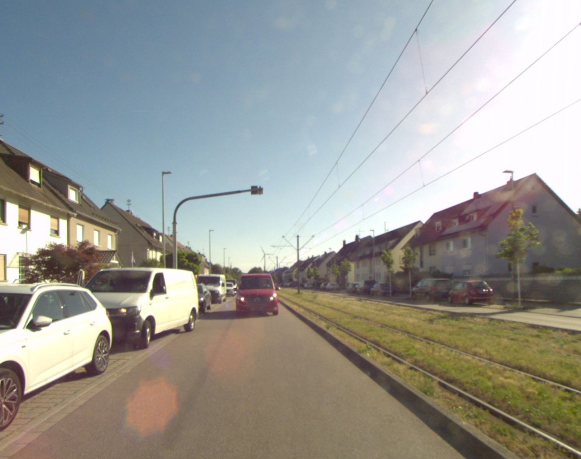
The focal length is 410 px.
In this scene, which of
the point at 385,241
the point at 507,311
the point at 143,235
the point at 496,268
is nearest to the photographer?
the point at 507,311

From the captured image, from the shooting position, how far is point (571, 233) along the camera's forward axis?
42.6 m

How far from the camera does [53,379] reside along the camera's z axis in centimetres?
494

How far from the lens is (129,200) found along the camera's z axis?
2191 inches

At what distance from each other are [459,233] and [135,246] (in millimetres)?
36241

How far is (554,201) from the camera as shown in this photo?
42898 mm

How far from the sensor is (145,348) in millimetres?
8800

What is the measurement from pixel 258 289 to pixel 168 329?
7995 mm

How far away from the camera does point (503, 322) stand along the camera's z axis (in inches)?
627

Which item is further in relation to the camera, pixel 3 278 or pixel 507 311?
pixel 507 311

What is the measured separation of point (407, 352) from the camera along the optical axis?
916cm

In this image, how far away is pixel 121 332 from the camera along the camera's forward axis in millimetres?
8299

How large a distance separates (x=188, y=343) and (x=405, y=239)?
63358 millimetres

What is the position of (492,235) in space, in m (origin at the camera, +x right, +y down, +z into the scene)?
(19.50, 0.84, 41.88)

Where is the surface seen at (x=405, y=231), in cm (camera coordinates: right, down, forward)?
(1953, 75, 7311)

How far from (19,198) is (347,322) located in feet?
57.2

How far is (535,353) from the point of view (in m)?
9.49

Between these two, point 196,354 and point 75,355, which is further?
point 196,354

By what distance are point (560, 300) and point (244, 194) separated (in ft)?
62.0

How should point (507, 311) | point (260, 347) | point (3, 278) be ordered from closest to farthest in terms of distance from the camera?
point (260, 347) → point (3, 278) → point (507, 311)

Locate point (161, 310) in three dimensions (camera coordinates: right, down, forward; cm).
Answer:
(-330, 204, 984)

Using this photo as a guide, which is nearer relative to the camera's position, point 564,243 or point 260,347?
point 260,347

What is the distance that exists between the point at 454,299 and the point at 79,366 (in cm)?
2578
